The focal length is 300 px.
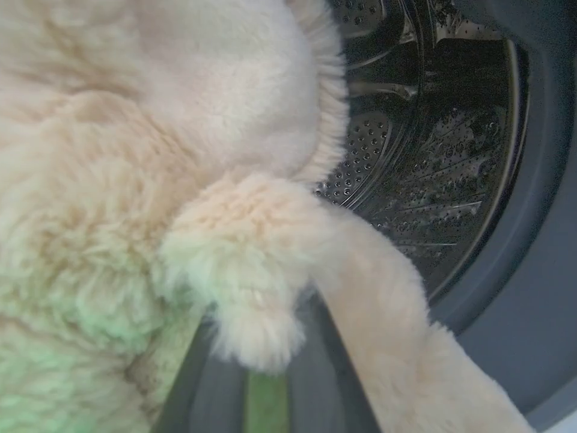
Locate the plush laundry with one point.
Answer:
(76, 198)

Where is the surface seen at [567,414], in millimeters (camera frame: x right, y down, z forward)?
(125, 89, 130)

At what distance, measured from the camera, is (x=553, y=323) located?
0.130 m

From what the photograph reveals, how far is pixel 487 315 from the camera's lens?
160 millimetres

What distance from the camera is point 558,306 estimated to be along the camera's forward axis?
12.9 centimetres

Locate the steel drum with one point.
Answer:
(436, 157)

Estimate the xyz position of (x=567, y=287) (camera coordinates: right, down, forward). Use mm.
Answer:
(119, 31, 126)

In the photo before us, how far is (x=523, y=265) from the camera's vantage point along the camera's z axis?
145mm

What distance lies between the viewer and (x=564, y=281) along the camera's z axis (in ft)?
0.416

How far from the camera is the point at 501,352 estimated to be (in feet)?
0.489

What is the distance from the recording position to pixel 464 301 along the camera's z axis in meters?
0.173

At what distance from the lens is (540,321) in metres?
0.136
